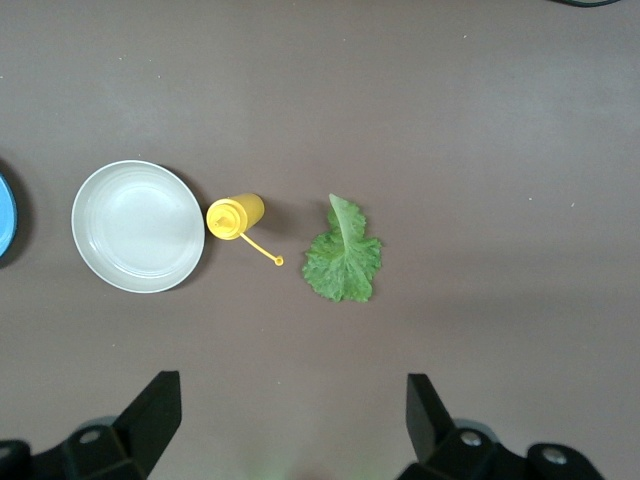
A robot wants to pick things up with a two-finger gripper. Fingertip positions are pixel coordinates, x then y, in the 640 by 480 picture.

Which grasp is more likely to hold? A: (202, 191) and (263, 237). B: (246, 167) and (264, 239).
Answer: A

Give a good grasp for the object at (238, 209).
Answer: [[217, 191], [246, 241]]

